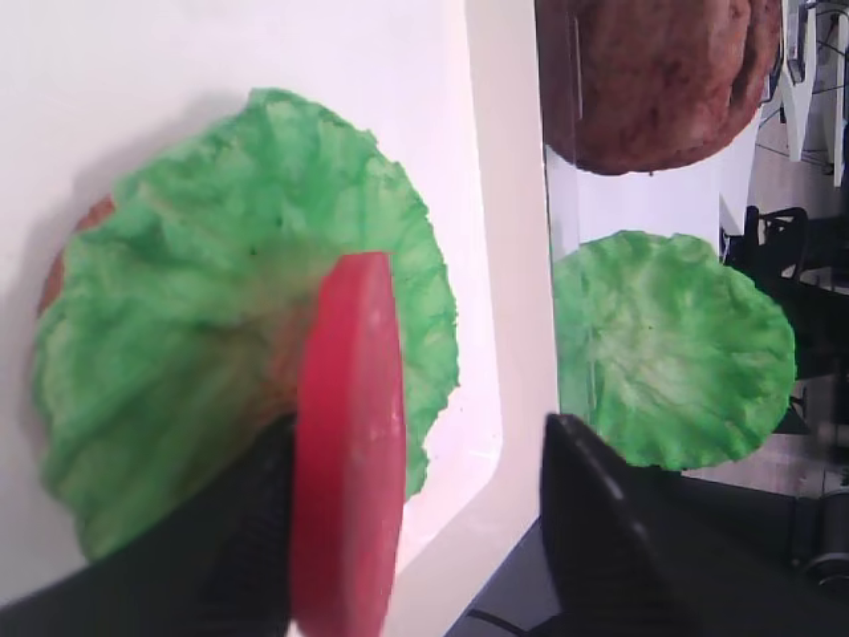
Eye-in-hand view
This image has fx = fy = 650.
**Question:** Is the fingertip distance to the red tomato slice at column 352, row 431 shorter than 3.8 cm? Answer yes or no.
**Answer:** yes

